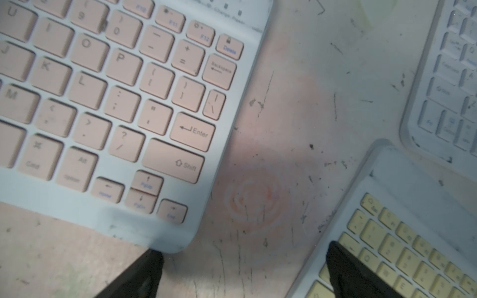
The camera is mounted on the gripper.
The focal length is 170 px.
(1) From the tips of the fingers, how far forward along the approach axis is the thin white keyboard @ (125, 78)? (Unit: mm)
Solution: About 30 mm, forward only.
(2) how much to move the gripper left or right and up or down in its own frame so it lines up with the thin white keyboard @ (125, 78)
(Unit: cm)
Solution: The in-plane displacement from the gripper axis to the thin white keyboard @ (125, 78) amounts to 6.0 cm to the left and 8.2 cm up.
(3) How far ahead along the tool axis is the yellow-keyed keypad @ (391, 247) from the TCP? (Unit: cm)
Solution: Estimated 1.5 cm.
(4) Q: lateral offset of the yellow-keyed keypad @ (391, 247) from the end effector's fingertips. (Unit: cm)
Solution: For the yellow-keyed keypad @ (391, 247): 10.4 cm to the right.
